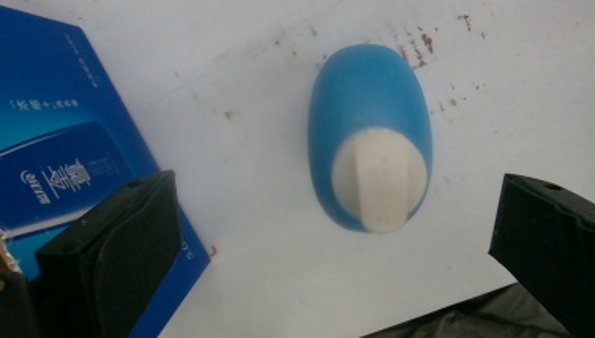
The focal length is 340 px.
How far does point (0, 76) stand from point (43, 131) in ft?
0.124

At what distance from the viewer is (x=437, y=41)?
0.279 metres

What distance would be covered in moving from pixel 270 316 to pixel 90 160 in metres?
0.227

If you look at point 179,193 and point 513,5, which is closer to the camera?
point 513,5

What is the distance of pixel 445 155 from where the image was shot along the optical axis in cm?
30.1

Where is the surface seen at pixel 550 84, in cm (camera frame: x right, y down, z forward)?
(21.1, -7.0, 28.0)

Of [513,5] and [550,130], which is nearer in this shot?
[513,5]

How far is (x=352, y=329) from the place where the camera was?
0.351 m

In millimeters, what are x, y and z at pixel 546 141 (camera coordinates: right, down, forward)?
(215, -24, 292)

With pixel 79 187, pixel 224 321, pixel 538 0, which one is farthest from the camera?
pixel 224 321

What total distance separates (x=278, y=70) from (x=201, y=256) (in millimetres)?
188

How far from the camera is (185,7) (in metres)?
0.288

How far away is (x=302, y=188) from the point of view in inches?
12.54

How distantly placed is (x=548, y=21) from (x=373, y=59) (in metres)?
0.224

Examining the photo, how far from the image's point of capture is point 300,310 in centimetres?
35.0

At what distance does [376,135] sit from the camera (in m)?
0.117

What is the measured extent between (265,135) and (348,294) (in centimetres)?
17.7

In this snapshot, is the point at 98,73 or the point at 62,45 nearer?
the point at 62,45

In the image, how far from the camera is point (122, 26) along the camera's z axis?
0.297 meters

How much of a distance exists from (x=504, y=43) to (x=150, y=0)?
298 mm

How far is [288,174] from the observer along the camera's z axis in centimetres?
31.6

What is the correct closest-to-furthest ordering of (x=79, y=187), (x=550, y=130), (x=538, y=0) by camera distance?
(x=79, y=187), (x=538, y=0), (x=550, y=130)

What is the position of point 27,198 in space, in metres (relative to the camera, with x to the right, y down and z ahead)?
(-0.148, 0.016, 0.188)
